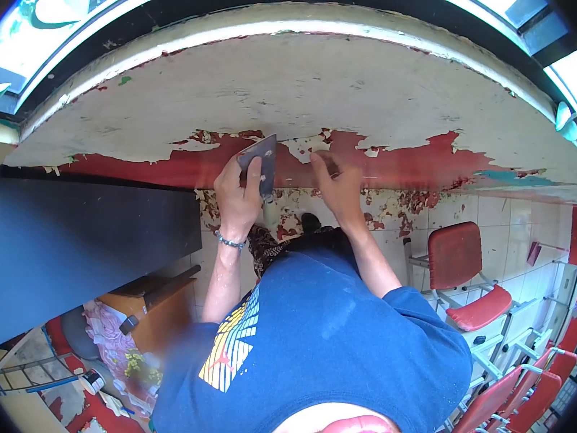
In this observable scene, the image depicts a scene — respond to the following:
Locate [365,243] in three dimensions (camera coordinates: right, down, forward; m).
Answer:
(0.139, 0.048, 0.379)

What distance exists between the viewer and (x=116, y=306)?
78.4 cm

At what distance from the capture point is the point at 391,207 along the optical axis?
1.471m

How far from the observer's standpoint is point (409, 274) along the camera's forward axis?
1.412 metres

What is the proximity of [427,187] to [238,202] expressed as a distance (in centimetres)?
164.6

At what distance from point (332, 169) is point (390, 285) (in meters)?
0.253

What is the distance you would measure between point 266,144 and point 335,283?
227 mm

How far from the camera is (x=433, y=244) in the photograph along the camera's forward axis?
104.3cm

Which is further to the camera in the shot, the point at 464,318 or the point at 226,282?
the point at 464,318

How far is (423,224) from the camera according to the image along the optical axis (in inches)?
57.23

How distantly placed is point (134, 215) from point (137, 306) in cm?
42.5

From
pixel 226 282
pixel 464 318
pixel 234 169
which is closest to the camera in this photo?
pixel 234 169

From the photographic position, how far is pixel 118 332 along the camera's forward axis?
0.739 m

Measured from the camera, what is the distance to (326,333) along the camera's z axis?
0.731 ft

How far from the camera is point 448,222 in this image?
4.722ft

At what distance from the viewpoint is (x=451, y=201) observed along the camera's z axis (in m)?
1.451

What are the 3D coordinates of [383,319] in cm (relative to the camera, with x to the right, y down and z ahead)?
(10.9, 11.9, 21.8)

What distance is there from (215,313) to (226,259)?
0.403 ft

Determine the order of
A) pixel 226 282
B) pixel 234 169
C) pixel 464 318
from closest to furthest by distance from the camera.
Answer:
pixel 234 169
pixel 226 282
pixel 464 318

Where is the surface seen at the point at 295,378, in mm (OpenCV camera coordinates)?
(8, 159, 175)

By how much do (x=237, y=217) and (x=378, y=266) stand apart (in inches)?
10.79

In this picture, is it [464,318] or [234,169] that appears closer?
[234,169]
